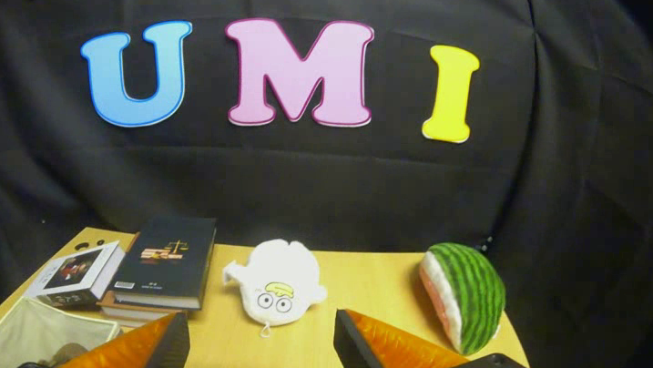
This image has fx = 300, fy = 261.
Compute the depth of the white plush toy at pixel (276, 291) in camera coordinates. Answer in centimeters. 47.2 centimeters
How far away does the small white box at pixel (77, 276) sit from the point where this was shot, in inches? 15.8 inches
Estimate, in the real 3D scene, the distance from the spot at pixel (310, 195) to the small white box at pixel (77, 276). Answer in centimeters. 61.6 centimeters
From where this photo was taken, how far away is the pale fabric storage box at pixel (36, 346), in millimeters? 223 millimeters
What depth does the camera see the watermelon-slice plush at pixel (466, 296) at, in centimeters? 45.2 centimeters
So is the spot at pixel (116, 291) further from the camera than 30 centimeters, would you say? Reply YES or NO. YES
